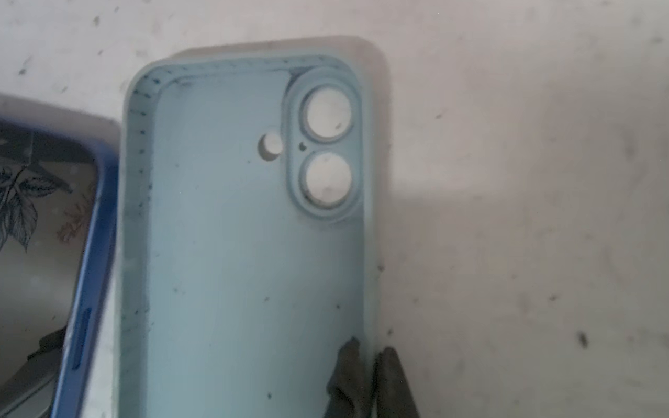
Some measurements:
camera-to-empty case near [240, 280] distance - 11.1 cm
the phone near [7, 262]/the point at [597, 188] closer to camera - the point at [597, 188]
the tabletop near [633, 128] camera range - 8.3 cm
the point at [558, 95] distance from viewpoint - 8.7 cm
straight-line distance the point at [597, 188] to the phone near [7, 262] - 18.3 cm
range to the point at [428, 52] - 9.5 cm
